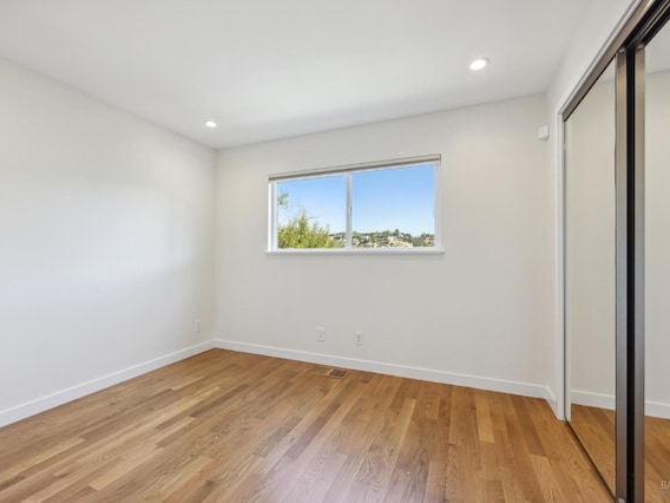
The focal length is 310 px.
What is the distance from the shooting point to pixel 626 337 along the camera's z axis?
1390 millimetres

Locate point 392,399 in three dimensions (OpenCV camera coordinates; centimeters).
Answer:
(45, 118, 252)

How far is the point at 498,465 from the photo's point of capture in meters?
1.73

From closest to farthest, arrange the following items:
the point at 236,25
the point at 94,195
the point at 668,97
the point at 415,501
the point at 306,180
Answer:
the point at 668,97
the point at 415,501
the point at 236,25
the point at 94,195
the point at 306,180

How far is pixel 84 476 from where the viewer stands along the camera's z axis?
1.56 metres

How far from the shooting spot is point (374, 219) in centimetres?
319

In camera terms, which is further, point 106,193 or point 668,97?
point 106,193

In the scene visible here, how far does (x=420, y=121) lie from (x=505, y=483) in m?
2.73

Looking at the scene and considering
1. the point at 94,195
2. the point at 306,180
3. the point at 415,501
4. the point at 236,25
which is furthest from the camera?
the point at 306,180

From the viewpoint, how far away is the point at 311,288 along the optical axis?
337cm

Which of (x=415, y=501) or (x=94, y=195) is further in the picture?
(x=94, y=195)

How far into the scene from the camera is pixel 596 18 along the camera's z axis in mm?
1627

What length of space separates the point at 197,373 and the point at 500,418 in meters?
2.60

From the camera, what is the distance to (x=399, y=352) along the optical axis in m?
3.00

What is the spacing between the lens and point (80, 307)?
2459 millimetres

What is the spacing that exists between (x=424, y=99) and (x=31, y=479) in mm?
3535

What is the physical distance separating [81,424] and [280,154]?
292 cm

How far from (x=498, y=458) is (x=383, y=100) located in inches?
105

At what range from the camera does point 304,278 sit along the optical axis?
3400 millimetres

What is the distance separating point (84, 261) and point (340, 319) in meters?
2.31

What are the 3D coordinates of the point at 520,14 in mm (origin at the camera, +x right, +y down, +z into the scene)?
(1026, -1312, 1776)

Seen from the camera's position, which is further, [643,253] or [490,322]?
[490,322]

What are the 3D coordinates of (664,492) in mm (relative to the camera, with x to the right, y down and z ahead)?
(1245, 914, 1233)
